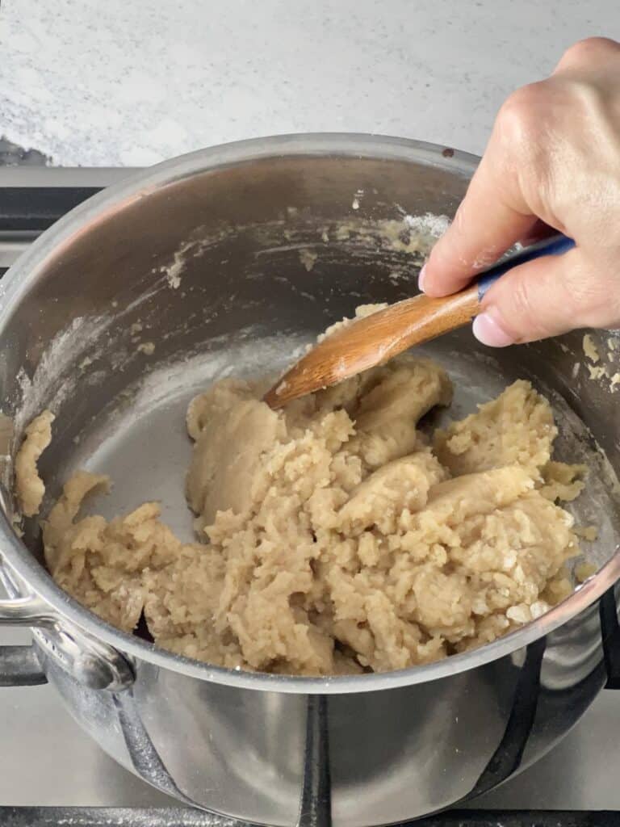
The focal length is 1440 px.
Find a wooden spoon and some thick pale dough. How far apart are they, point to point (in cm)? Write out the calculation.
Wooden spoon: at (395, 329), depth ≈ 48.5 cm
Thick pale dough: at (337, 529), depth ≈ 49.5 cm
Offset in the image plane ≈ 7.1 cm
Depth offset = 49.5 − 48.5 = 1.0 cm
Distance = √(offset in the image plane² + depth offset²) = √(7.1² + 1.0²) = 7.2 cm
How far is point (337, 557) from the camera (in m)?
0.488
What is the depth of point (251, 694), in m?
0.386
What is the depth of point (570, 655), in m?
0.409
